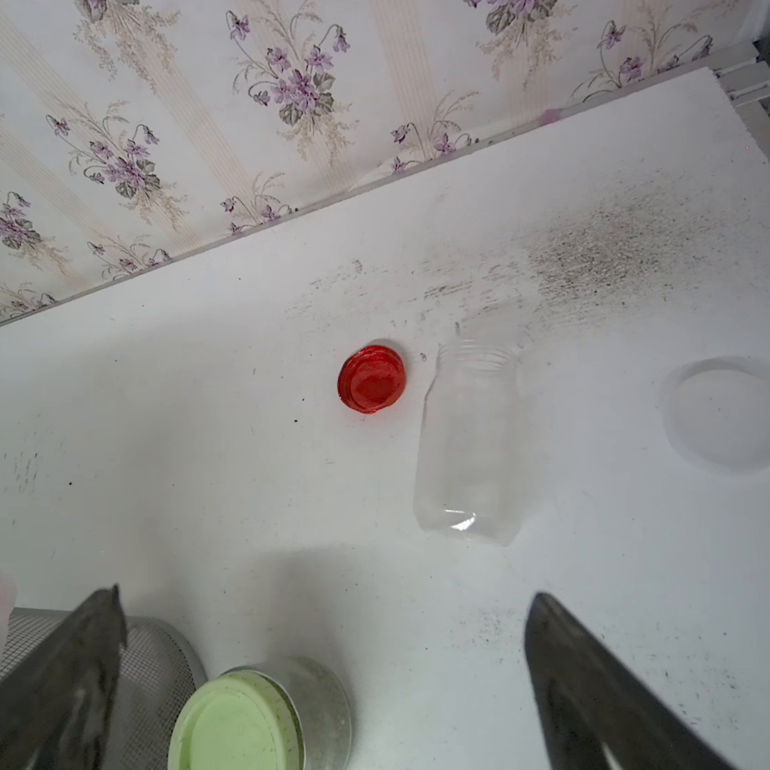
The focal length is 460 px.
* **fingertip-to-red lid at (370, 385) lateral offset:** 1.9 inches to the right
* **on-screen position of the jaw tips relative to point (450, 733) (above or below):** above
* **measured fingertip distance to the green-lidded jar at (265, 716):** 8.9 inches
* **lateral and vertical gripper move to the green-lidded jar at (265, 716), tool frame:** 1.3 inches to the left, 8.1 inches down
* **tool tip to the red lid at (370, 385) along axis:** 12.6 inches
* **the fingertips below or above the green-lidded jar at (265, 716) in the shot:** above
